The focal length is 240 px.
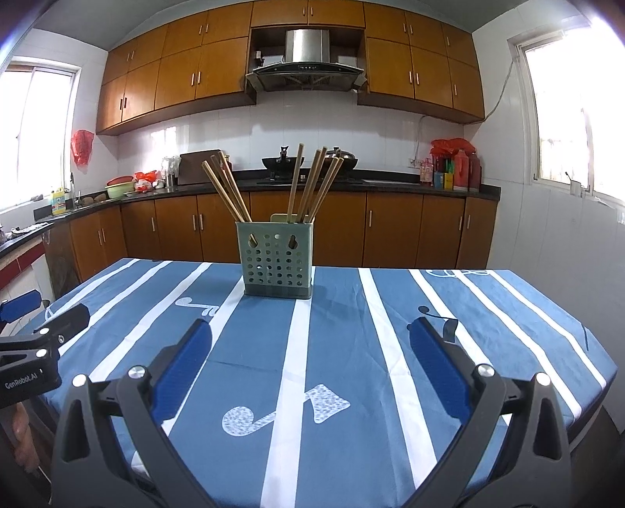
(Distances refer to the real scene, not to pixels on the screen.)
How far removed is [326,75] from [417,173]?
3.894ft

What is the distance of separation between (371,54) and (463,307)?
1.87m

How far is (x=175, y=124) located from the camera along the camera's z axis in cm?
176.9

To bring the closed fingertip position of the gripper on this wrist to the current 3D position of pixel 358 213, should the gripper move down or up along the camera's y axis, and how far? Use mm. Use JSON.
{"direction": "up", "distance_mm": 304}

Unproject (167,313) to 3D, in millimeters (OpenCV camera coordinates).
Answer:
(-257, 104, 363)

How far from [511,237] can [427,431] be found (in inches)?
74.00

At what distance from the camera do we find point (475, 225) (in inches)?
61.44

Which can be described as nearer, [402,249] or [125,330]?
[125,330]

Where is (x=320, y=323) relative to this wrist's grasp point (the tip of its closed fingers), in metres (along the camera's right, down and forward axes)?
(0.013, 0.071, 0.236)

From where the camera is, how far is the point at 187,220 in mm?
1510

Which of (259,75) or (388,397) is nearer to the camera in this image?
(388,397)

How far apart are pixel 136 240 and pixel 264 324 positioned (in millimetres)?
1792

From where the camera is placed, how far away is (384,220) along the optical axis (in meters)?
1.55

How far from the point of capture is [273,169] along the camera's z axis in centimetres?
165.7

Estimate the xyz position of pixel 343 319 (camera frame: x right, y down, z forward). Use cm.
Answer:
(5.3, 10.5, 37.8)

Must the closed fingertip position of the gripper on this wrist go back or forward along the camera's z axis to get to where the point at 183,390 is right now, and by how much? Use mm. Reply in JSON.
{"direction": "back", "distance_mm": 52}

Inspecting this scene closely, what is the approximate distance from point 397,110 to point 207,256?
2021mm

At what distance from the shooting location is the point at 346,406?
0.716 ft

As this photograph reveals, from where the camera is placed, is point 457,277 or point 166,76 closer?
point 457,277

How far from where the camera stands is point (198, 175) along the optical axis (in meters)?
1.87

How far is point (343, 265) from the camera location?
5.438ft

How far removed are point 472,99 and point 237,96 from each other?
6.483 feet

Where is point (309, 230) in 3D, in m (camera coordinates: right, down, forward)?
(-0.003, -0.039, 0.389)

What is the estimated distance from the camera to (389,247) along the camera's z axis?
161.6 centimetres

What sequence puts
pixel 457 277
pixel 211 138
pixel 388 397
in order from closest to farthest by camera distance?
pixel 388 397 < pixel 457 277 < pixel 211 138

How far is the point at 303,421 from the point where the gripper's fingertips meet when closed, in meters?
0.15

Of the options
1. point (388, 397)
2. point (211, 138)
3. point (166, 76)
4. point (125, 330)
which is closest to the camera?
point (388, 397)
